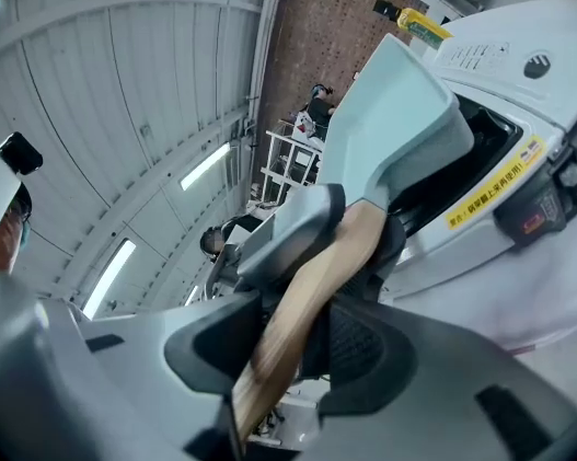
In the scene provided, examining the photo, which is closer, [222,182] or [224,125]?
[224,125]

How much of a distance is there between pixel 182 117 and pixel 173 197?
1303 mm

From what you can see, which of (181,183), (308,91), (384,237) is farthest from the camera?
(308,91)

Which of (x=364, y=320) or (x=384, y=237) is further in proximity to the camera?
(x=384, y=237)

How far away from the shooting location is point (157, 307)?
9.796ft

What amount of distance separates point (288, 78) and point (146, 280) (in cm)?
461.8

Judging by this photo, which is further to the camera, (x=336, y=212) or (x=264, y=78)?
(x=264, y=78)

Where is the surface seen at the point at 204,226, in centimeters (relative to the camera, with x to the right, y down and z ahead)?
(-193.5, -7.4, 357.8)

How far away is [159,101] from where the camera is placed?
4.311 feet

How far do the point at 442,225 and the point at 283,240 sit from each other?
11.9 centimetres

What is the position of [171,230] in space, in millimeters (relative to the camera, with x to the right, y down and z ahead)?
(-2220, 41, 2784)

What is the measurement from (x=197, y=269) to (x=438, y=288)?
5.185m

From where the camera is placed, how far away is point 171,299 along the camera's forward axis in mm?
3533

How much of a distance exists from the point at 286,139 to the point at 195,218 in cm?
258.3

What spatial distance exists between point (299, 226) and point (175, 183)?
9.876 ft

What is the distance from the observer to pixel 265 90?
262.1cm

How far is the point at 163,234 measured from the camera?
2611 mm

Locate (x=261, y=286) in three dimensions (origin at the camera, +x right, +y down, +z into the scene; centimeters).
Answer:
(-2.1, 4.2, 12.3)

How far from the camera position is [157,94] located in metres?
1.231

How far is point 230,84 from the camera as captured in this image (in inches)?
87.44

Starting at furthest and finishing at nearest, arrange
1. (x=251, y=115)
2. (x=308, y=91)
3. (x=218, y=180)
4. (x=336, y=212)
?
(x=218, y=180)
(x=251, y=115)
(x=308, y=91)
(x=336, y=212)

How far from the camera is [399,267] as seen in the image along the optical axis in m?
0.136

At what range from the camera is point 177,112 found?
166.9cm
